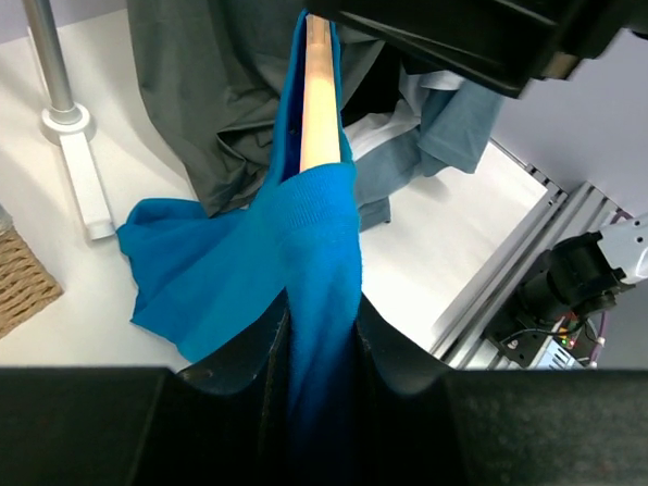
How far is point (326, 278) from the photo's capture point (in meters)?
0.118

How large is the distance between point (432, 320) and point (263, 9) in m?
0.437

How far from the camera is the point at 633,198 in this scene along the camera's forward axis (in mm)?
723

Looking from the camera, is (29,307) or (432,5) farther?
(29,307)

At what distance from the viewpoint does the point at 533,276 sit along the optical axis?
23.46 inches

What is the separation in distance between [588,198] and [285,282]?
2.560 ft

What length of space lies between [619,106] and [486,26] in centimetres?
67.3

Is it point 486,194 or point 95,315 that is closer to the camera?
point 95,315

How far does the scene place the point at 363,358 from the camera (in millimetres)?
88

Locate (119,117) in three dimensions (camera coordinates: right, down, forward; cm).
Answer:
(-28.3, -17.3, 58.5)

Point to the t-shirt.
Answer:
(307, 250)

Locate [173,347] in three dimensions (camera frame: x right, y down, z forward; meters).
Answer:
(-0.160, 0.111, 0.452)

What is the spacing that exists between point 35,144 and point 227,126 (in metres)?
0.240

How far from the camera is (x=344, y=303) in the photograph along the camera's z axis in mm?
116

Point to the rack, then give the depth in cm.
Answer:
(44, 53), 45.1 cm

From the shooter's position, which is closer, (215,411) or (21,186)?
(215,411)

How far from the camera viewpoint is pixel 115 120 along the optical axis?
1.906 ft

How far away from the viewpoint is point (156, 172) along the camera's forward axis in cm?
55.5

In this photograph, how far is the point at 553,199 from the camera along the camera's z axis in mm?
730
